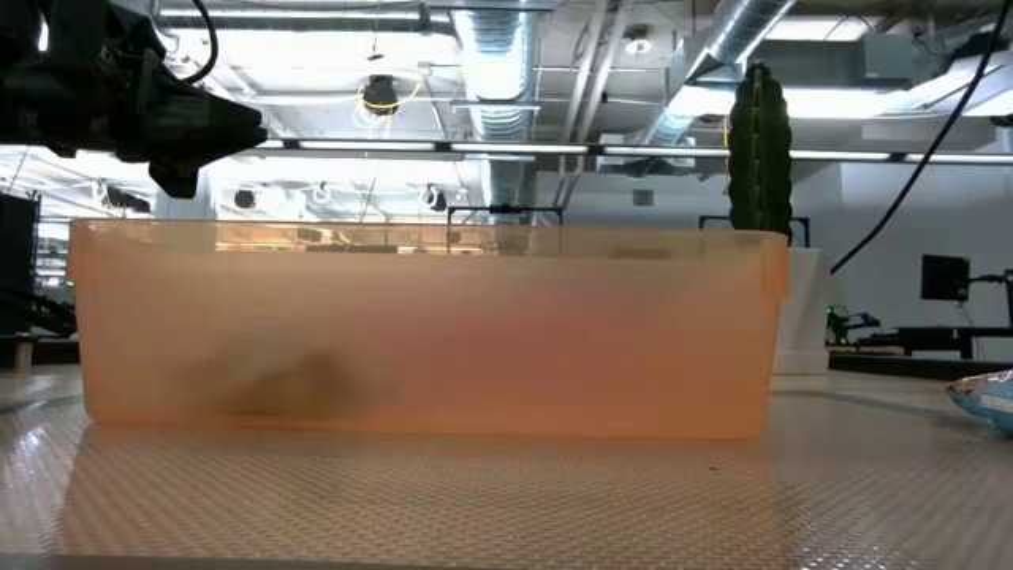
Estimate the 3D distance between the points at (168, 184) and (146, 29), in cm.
12.0
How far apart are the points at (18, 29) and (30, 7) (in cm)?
2.3
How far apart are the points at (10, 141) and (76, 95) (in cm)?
10.7
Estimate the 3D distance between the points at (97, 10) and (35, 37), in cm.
12.6
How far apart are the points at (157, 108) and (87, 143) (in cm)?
5.8
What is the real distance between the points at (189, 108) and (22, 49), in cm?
13.5
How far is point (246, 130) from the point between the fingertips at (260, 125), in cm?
1.7
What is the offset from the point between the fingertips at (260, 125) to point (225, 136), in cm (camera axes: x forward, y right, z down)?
0.4, -3.0, 0.8
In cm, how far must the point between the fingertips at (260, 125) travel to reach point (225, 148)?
3.4
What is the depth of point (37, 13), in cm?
38.3
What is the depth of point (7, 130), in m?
0.358
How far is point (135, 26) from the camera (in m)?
0.391
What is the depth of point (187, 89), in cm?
37.8
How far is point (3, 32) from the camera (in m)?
0.363
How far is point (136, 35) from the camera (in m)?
0.396
